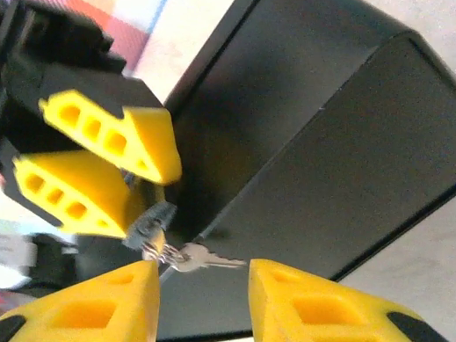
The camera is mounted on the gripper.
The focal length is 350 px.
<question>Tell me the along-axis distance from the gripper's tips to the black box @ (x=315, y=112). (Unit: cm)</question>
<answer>4.8cm</answer>
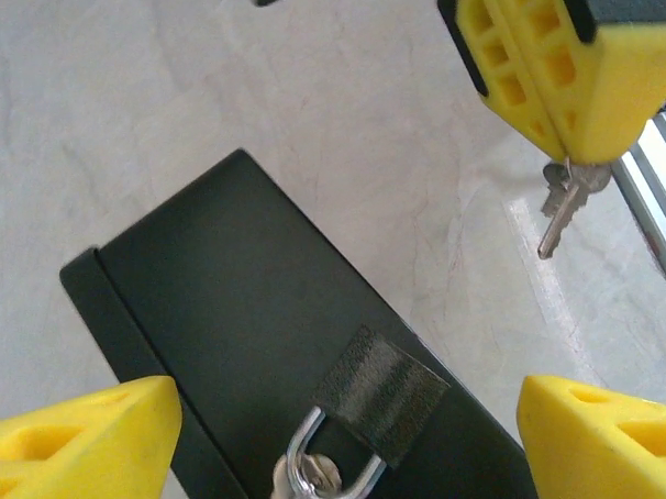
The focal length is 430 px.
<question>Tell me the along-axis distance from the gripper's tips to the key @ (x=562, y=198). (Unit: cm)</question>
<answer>4.8cm</answer>
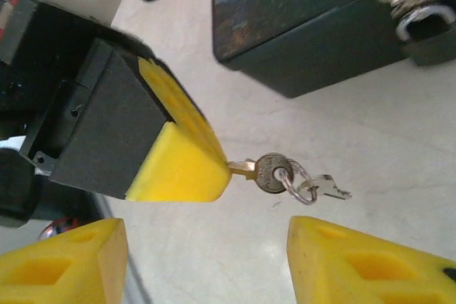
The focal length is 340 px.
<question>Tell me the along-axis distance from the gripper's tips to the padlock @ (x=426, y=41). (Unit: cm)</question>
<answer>12.0cm</answer>
